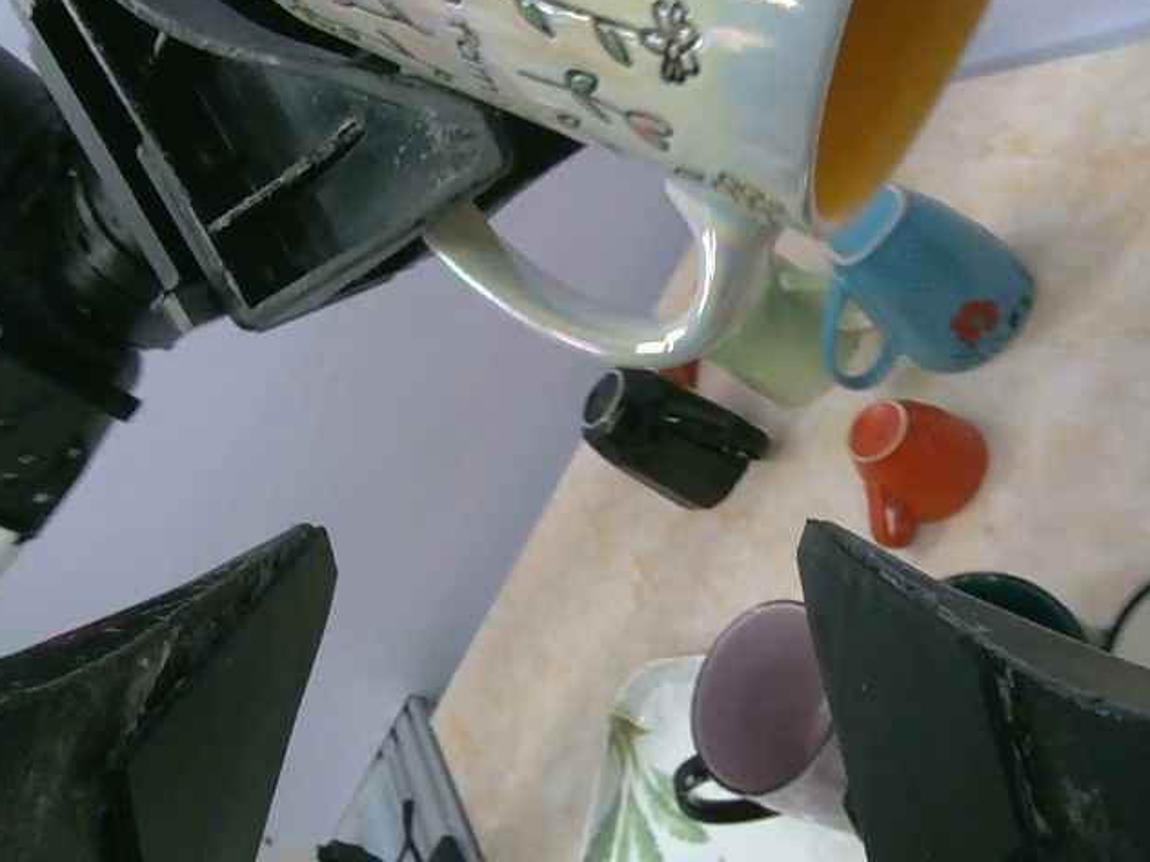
Query: If the blue mug near (936, 279) were exchanged with the handle near (641, 342), would the blue mug near (936, 279) have to travel rightward in the camera's view?
a. yes b. no
Result: b
Query: Starting at the blue mug near (936, 279) and applying the offset to the handle near (641, 342) twice, on which side of the handle near (641, 342) do you land, right or left?
a. left b. right
Result: a
